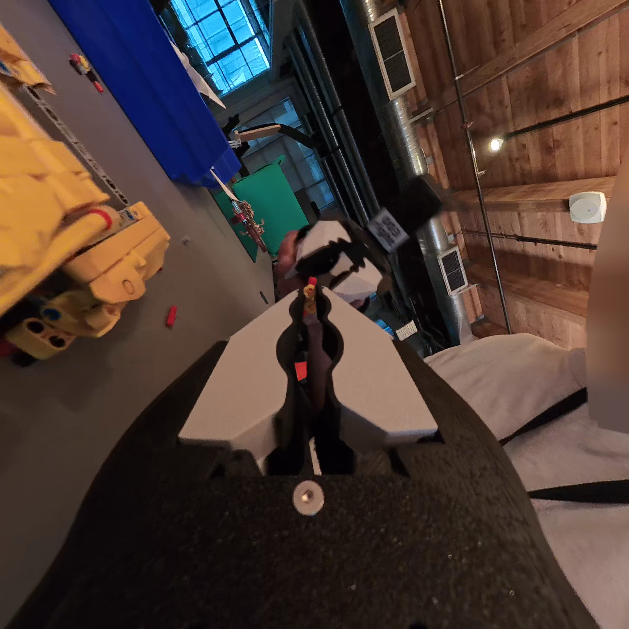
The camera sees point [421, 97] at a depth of 141.3 inches.
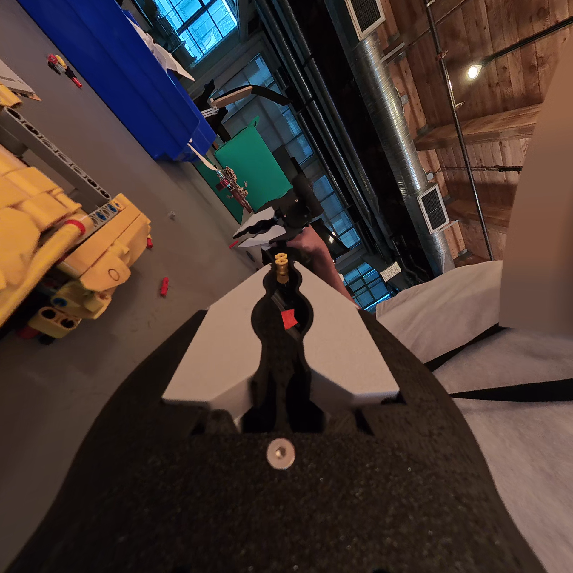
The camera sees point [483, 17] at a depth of 90.8 inches.
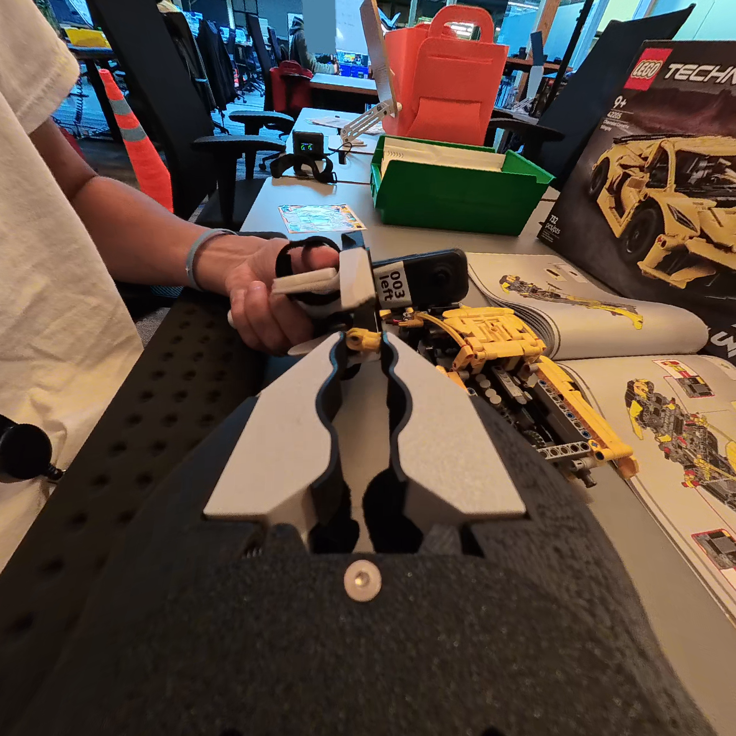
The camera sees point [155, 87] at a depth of 33.3 inches.
